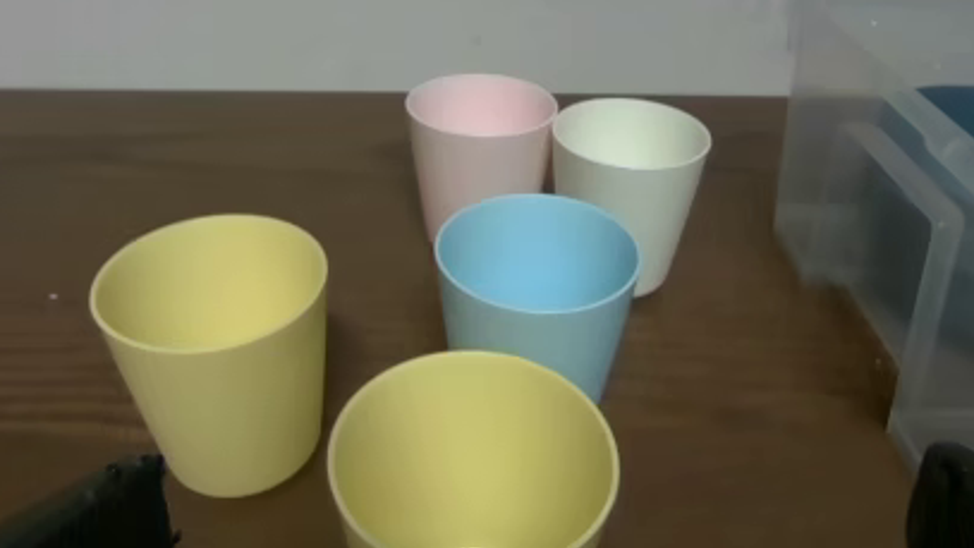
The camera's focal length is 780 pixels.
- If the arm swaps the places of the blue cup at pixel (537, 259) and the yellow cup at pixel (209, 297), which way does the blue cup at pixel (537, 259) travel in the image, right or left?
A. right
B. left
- B
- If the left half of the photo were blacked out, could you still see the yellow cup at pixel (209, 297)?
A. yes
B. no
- B
